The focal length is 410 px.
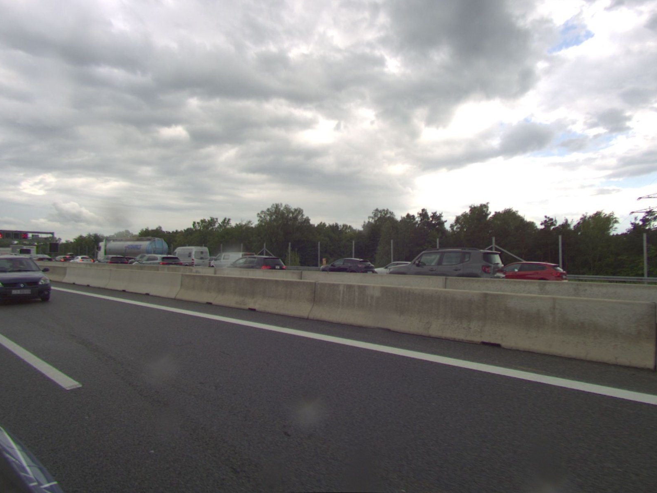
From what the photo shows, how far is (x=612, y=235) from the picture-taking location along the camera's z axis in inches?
2226

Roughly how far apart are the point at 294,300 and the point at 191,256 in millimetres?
34648

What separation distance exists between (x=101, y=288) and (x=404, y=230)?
62.5 m

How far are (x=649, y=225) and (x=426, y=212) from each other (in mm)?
33397

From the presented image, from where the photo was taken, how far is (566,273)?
18.1m

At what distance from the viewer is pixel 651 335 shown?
16.4 ft

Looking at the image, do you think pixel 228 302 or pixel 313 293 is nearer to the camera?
pixel 313 293

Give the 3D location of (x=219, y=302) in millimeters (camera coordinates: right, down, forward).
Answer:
(-2975, 1477, 11273)

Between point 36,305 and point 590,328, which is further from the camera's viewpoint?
point 36,305

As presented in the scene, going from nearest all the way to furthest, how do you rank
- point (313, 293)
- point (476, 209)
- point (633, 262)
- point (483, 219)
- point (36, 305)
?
1. point (313, 293)
2. point (36, 305)
3. point (633, 262)
4. point (483, 219)
5. point (476, 209)

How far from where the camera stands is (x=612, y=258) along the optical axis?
55.8m

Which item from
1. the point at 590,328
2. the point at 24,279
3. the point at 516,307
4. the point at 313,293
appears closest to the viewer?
the point at 590,328

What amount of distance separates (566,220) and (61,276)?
78.6m

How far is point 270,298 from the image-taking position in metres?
9.95

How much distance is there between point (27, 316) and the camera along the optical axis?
10037mm

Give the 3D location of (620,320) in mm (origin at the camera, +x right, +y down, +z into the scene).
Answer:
(3819, 938, 5247)

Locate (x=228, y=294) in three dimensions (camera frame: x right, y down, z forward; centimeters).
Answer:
(-269, 127, 1117)

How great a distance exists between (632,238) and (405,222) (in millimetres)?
34603

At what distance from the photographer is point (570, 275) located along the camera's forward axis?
18.3 metres

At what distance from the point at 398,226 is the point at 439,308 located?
241 feet

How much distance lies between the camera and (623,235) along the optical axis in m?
56.4

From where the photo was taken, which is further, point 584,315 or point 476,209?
point 476,209

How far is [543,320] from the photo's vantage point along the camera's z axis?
19.1 ft
